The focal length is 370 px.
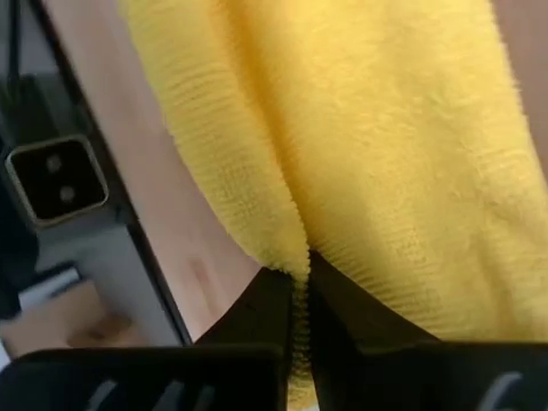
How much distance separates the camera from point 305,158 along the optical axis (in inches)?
4.38

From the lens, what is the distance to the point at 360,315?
68 millimetres

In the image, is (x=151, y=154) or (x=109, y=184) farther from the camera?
(x=109, y=184)

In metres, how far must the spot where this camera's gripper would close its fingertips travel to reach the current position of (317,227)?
0.015

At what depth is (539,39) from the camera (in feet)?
0.271

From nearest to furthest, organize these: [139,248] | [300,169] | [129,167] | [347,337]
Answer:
[347,337] → [300,169] → [129,167] → [139,248]

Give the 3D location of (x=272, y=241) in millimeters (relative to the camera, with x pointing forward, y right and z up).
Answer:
(100, -1, -10)

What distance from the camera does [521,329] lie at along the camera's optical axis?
0.338 feet

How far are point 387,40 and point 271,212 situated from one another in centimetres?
5.5

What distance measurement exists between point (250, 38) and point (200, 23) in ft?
0.049

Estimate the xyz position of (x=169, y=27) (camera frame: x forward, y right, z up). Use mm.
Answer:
(103, -30, 50)

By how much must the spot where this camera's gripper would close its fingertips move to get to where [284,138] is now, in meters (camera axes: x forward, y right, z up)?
(0.002, -0.003, 0.039)

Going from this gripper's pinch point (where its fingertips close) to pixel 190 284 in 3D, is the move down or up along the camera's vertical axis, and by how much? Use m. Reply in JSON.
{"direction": "down", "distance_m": 0.028}

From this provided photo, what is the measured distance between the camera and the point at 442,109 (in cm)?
9.6

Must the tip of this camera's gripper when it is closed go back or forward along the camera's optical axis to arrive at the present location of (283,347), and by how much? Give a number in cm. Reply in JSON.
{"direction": "back", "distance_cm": 5.1}

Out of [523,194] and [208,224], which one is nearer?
[523,194]

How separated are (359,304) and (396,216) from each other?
4.2cm

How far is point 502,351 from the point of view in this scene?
0.118 feet

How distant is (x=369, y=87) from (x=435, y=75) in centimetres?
1.7

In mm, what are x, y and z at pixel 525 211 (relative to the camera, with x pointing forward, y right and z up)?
(94, 63, -2)

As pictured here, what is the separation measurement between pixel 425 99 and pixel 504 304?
6.0 centimetres

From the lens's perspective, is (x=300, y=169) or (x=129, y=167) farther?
(x=129, y=167)

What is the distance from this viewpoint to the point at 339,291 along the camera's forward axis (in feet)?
0.259

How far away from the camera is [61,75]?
0.210m

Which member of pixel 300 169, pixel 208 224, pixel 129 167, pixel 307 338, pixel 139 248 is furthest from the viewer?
pixel 139 248

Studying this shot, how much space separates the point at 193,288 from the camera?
0.710 ft

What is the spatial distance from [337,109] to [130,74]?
11.7cm
